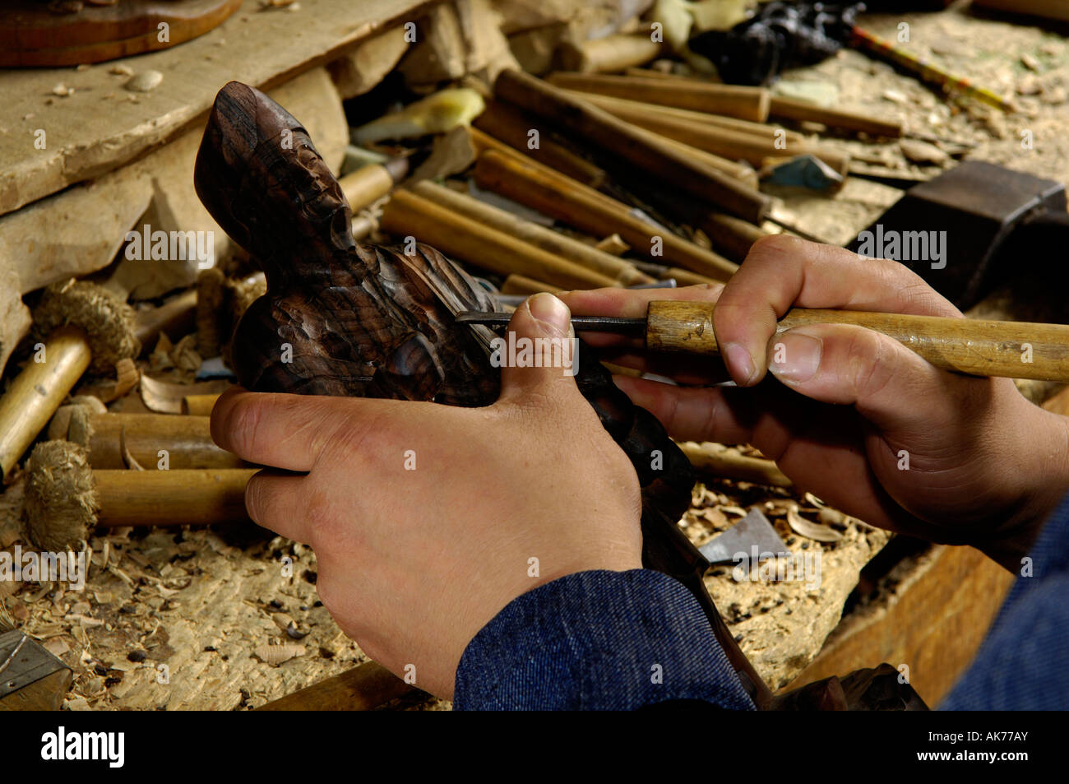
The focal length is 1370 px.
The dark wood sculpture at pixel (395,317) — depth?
333 mm
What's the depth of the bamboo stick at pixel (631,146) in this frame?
553 mm
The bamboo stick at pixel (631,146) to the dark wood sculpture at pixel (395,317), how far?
246 mm
